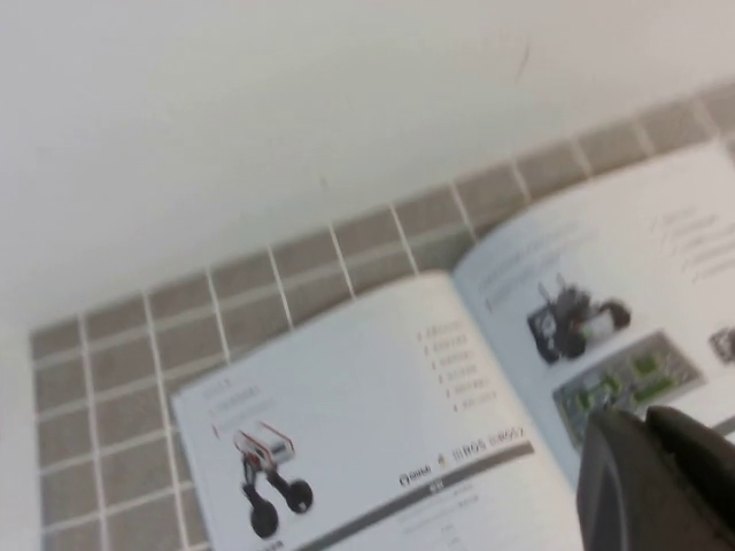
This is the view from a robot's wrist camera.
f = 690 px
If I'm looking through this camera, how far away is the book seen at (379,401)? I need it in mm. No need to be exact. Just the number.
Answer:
471
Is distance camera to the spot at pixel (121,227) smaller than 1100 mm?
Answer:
Yes
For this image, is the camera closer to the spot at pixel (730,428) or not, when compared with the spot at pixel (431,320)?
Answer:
Yes
